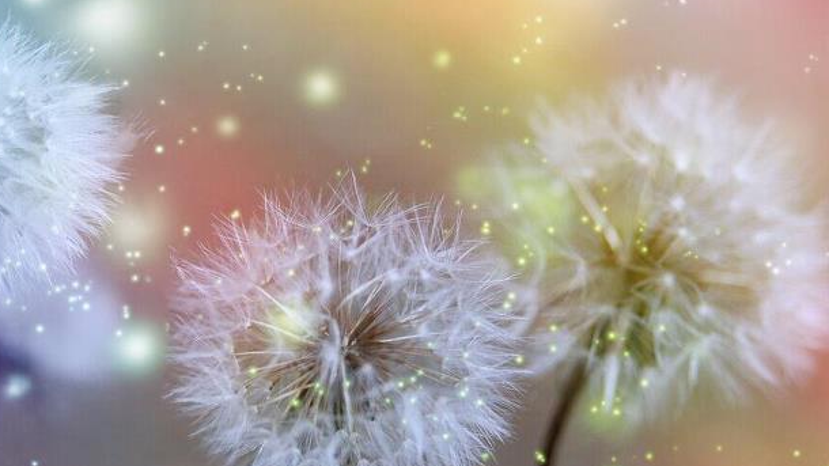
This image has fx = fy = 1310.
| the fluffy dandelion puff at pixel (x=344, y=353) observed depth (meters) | 0.148 |
